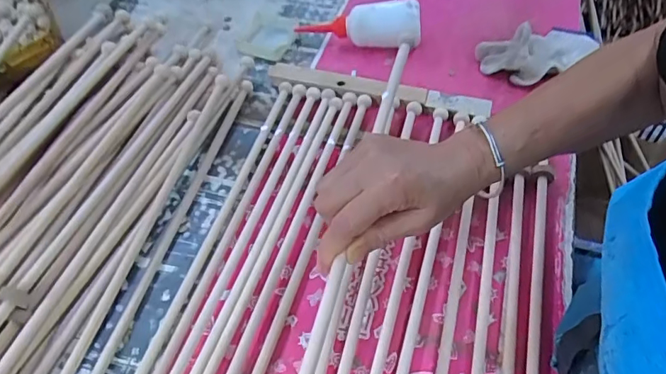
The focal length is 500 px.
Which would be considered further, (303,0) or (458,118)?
(303,0)

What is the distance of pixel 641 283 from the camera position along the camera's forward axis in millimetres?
227

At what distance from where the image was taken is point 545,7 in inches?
31.94

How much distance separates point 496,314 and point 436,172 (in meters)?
0.18

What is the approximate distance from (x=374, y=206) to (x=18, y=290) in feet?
1.04

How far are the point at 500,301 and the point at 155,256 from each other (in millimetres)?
351

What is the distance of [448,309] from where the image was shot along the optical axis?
458 mm

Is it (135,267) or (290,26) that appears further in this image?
(290,26)

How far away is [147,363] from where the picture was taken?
45.2cm

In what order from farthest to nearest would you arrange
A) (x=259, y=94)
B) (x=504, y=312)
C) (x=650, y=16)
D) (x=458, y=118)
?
(x=650, y=16) > (x=259, y=94) > (x=458, y=118) > (x=504, y=312)

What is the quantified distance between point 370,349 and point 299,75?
1.248 ft

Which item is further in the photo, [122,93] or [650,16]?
[650,16]

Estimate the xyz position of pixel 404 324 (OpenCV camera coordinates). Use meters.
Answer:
(0.067, 0.128, 0.457)

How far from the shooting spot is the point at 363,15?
0.68 metres

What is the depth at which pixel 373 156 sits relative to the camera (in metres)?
0.36

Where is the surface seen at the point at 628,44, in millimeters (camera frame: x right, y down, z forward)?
(247, -119, 402)

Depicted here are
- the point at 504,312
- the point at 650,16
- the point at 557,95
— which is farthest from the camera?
the point at 650,16

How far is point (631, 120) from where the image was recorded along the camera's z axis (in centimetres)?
40.9

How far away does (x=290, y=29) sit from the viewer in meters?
0.75

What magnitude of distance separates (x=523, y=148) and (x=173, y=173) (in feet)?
1.28

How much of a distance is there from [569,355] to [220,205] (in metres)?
0.38

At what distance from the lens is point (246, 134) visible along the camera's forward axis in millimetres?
628

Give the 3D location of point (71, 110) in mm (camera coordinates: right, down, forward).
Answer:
(-317, -93, 637)
